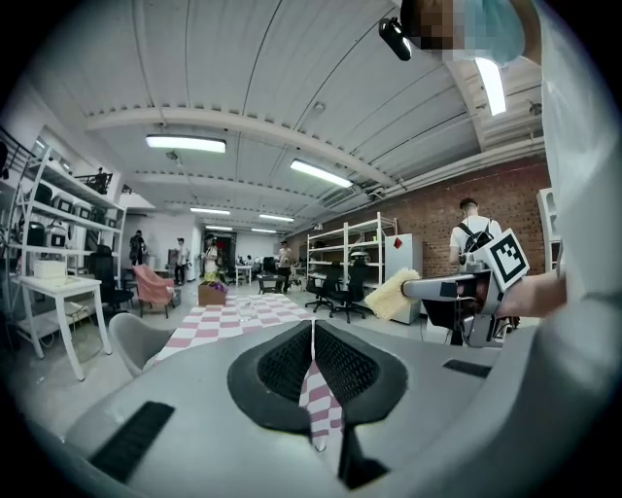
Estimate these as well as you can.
Is the spot at (272, 183) in front of the spot at (341, 256), as seen from the camera?
Answer:
yes
Checking: how far is the spot at (374, 207) from my camera right now (meters)? Leave out the unit.
Answer:
3.53
Of the two, the spot at (340, 127) and the spot at (271, 263), which one is farther back?
Answer:
spot at (271, 263)
depth check: the spot at (278, 193) vs the spot at (434, 262), which is farther
Answer:
spot at (278, 193)
I need the actual distance from the spot at (272, 183) to the spot at (271, 263), not the on-screen one. In meters, please. Leave out the unit.
Answer:
3.71
Now find how far the spot at (374, 207) is from the spot at (434, 262). In meters, please. Leave out the unit.
Answer:
1.95
